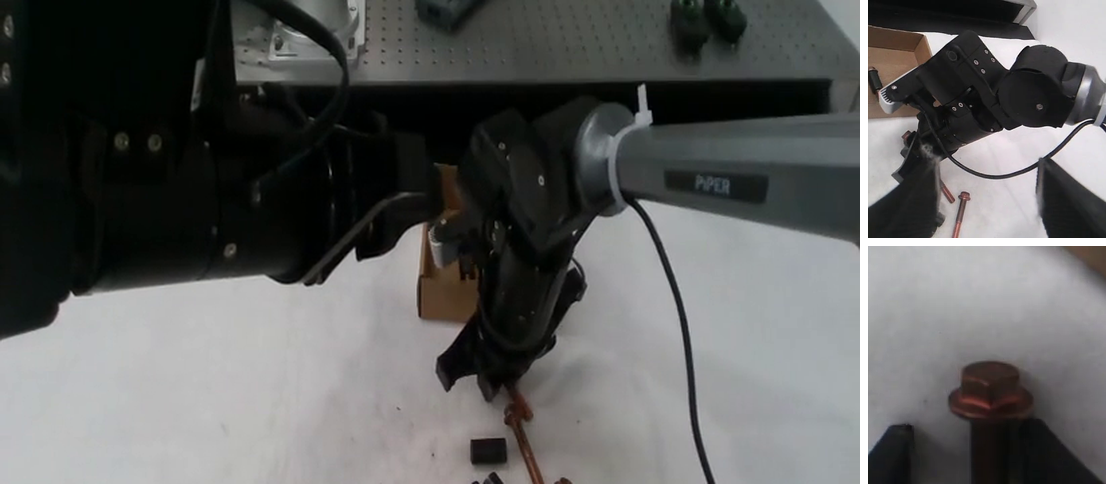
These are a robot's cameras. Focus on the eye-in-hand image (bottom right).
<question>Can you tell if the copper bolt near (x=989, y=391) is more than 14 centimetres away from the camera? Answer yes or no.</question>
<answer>no</answer>
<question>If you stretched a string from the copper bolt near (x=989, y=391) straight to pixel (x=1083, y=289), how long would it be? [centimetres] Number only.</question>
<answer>3.8</answer>
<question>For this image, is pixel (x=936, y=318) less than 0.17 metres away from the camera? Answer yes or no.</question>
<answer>yes</answer>
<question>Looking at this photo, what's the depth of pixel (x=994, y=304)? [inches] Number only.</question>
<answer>4.3</answer>
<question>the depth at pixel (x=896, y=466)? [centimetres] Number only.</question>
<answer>9.1</answer>
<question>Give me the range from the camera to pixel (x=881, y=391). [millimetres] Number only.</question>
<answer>111</answer>
